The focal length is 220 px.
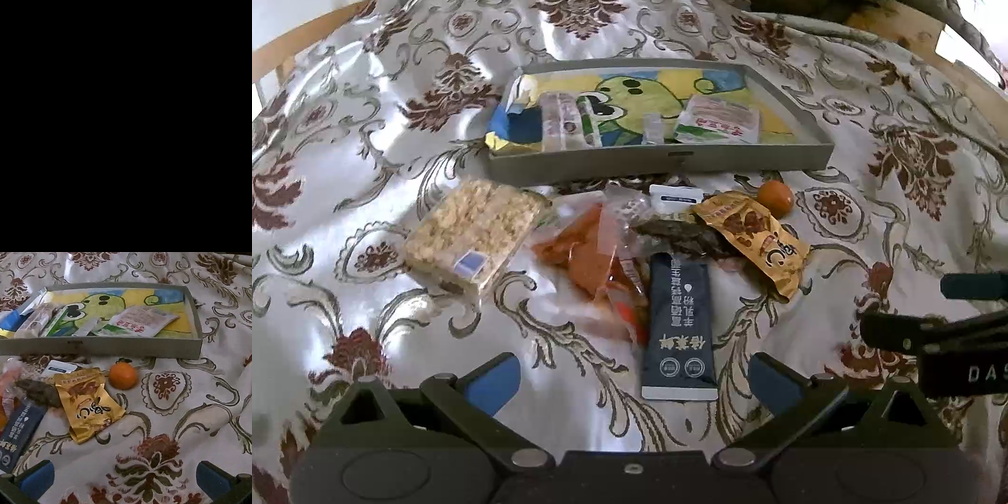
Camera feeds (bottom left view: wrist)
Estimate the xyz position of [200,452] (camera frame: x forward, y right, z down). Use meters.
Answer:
(0.205, 0.075, 0.073)

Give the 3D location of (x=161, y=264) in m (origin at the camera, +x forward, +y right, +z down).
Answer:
(0.534, 0.091, -0.305)

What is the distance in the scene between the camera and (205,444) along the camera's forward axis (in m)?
0.209

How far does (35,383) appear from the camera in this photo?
0.259 meters

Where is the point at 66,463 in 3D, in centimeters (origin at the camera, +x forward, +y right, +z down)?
(19.6, -5.8, 8.1)

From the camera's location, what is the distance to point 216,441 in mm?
214

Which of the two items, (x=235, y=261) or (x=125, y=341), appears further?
(x=235, y=261)

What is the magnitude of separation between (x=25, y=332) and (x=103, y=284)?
245 millimetres

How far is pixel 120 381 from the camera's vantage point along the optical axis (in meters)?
0.270

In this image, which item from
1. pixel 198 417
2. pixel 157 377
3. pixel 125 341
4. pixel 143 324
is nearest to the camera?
pixel 198 417

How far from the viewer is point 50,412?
24.6cm

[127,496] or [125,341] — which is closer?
[127,496]

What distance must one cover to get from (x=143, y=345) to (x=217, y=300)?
0.292 m

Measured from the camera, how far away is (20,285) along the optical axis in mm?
515

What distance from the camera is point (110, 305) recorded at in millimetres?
469

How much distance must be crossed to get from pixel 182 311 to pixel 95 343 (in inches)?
8.56

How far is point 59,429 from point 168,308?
1.111 feet

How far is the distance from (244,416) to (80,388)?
197 mm

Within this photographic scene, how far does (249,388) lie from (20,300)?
54.2cm

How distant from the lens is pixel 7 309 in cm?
43.2

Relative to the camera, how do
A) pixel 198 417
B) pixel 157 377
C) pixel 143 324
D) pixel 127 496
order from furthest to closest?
pixel 143 324 > pixel 157 377 > pixel 198 417 > pixel 127 496

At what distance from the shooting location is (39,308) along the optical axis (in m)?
0.411

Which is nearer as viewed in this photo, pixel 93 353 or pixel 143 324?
pixel 93 353
